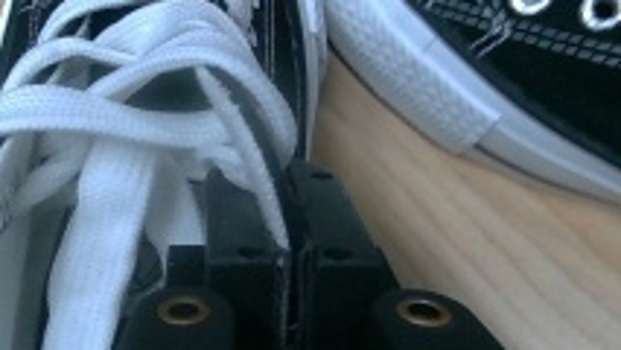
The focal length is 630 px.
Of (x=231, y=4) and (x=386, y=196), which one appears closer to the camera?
(x=231, y=4)

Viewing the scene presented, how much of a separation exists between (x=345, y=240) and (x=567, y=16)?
10.6 cm

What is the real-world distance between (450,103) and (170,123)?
0.298ft

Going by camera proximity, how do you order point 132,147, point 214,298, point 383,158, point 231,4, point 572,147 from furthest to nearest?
point 383,158
point 572,147
point 231,4
point 132,147
point 214,298

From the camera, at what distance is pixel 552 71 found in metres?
0.169

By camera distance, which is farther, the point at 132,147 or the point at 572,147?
the point at 572,147

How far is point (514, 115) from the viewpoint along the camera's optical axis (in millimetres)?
175

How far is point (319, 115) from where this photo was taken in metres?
0.202

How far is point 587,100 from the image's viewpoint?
0.168 metres

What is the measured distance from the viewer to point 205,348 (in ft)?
0.220

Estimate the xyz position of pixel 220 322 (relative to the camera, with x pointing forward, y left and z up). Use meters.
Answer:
(0.072, 0.010, -0.017)

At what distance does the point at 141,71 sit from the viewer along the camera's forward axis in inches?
4.54

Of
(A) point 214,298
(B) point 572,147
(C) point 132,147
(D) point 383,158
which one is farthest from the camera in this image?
(D) point 383,158

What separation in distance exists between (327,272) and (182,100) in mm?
57

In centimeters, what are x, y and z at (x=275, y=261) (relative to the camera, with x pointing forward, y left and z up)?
(8.4, 0.5, -1.1)

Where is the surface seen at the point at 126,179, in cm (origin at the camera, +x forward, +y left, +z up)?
(11.4, 3.4, -0.1)

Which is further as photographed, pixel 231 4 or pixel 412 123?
pixel 412 123

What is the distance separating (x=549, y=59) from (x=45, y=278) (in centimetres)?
13.0

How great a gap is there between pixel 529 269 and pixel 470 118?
4.7cm

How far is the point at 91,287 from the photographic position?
107 millimetres

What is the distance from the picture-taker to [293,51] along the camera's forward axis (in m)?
0.158

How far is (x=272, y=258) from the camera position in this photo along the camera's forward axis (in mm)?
84
